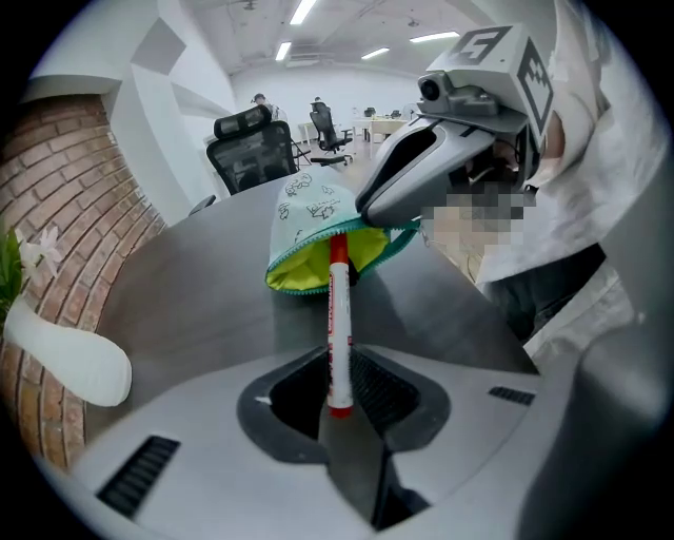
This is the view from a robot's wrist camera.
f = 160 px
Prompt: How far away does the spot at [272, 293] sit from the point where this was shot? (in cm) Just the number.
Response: 18.4

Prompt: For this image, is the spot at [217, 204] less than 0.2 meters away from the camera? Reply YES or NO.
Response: NO

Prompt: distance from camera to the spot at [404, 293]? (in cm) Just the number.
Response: 17.1

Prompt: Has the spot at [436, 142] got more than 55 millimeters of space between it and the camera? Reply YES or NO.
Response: YES

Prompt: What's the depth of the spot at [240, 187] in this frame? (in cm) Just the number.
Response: 82.9

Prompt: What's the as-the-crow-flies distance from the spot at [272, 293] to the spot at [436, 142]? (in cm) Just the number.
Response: 21.5

